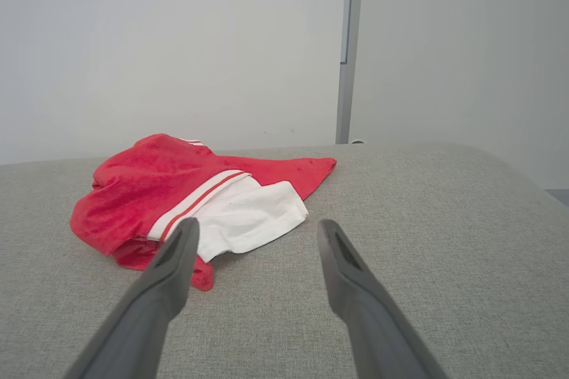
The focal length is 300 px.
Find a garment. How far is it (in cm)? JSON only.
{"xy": [164, 183], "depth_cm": 28.4}
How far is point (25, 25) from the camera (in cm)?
61.4
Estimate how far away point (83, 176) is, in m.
0.456
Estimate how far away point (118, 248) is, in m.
0.267
